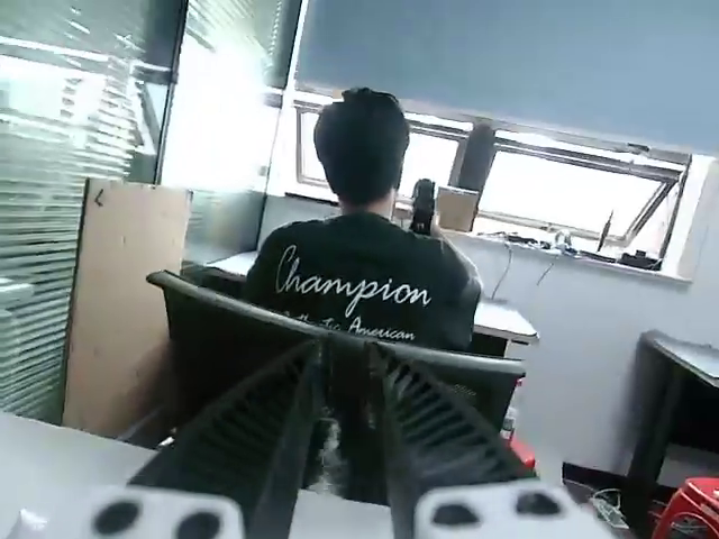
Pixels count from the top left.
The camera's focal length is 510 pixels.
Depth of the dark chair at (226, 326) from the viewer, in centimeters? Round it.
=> 57 cm.
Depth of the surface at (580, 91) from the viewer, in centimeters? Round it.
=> 191 cm.
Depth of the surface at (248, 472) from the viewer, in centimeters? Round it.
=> 9 cm.
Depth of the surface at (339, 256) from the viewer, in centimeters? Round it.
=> 88 cm.
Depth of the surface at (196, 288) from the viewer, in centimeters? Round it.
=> 58 cm.
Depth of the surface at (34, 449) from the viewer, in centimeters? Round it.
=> 52 cm.
